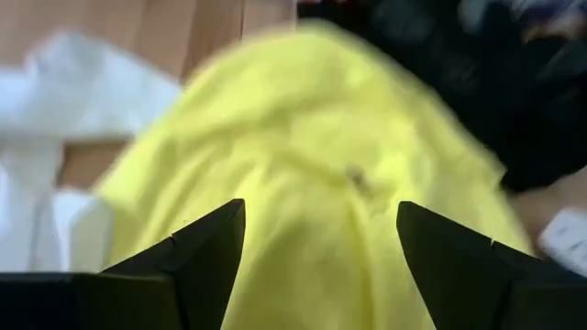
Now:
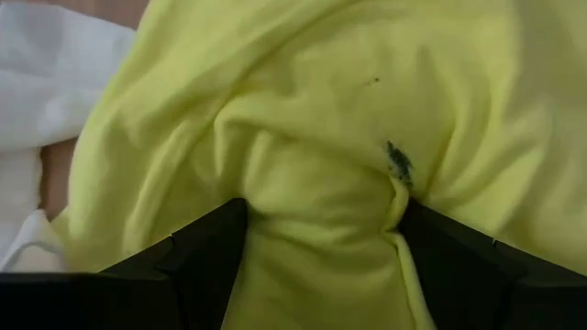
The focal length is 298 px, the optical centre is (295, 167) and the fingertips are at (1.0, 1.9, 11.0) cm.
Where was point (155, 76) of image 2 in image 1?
[205, 112]
